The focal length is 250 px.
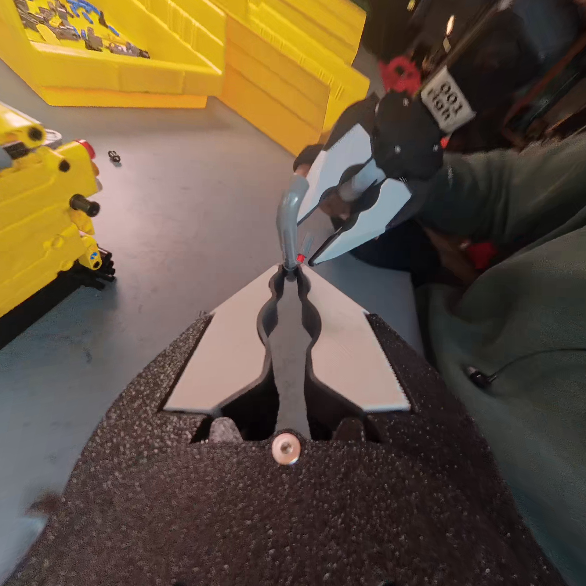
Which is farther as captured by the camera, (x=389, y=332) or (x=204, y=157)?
(x=204, y=157)

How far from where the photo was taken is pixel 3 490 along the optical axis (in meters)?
0.10

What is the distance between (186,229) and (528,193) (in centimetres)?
38.9

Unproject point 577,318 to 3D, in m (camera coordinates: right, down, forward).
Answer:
(0.204, 0.018, 0.177)

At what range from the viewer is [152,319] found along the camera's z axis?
16.8cm

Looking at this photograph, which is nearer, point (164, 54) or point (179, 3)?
point (179, 3)

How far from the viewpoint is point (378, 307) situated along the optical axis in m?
0.27

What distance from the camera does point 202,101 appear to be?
349 millimetres

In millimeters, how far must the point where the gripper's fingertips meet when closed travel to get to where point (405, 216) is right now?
107

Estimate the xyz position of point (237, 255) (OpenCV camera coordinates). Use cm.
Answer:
(-5.2, -3.5, 23.1)

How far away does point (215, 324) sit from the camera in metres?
0.09

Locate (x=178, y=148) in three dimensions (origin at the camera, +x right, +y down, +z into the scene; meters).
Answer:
(-0.132, -0.166, 0.284)

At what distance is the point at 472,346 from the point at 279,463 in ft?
0.79

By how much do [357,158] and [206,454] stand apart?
196mm

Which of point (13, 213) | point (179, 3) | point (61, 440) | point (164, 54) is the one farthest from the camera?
point (164, 54)

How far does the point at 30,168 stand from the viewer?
85 millimetres

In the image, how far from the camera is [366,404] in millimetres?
65

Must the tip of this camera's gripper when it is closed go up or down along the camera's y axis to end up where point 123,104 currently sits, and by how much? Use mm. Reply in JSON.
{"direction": "up", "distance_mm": 200}

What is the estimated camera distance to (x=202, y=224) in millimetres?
235

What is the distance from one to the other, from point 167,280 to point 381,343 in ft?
0.55

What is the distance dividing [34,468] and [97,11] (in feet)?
1.99

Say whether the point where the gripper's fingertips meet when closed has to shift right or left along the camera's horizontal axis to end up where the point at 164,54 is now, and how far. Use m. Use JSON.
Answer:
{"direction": "left", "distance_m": 0.185}

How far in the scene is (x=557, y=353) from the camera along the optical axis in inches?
6.96

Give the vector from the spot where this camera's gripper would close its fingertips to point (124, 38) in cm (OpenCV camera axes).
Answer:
(-25.3, -36.8, 21.6)

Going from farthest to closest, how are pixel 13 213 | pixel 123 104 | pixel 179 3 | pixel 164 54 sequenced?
pixel 164 54 → pixel 179 3 → pixel 123 104 → pixel 13 213

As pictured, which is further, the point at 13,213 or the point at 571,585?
the point at 571,585

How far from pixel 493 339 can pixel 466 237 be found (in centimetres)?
20.9
